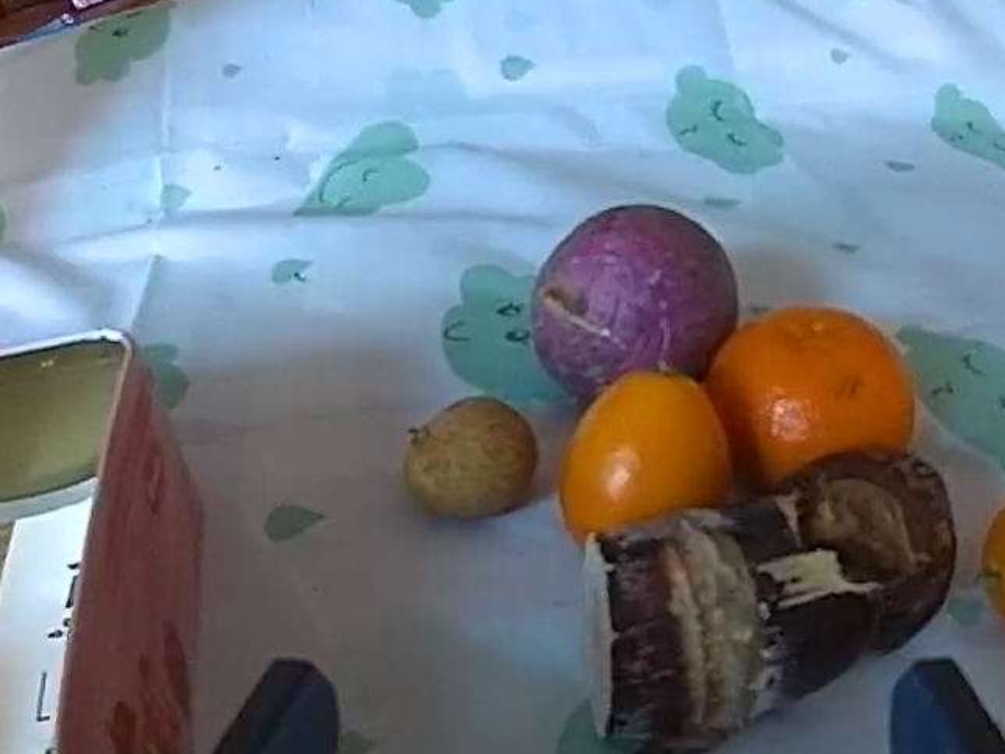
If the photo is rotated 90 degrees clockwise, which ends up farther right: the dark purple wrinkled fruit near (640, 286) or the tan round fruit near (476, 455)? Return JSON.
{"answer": "the dark purple wrinkled fruit"}
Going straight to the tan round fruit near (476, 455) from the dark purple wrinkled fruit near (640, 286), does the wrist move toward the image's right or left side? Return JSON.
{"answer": "left"}
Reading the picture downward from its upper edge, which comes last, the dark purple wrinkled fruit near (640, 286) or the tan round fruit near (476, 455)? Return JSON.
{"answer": "the tan round fruit"}
